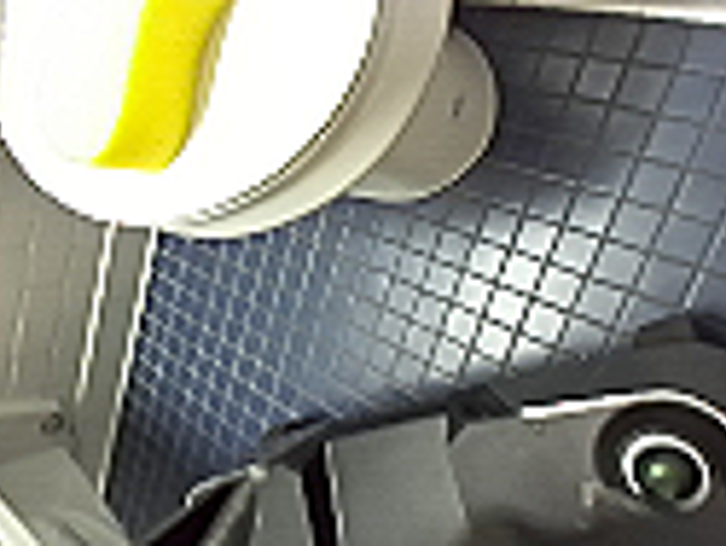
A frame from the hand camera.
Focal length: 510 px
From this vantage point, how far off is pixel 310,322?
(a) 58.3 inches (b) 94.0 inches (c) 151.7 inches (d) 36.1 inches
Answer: d
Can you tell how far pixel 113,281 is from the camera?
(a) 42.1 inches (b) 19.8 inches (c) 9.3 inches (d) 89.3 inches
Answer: a
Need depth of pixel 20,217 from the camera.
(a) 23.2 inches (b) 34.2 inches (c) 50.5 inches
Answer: b
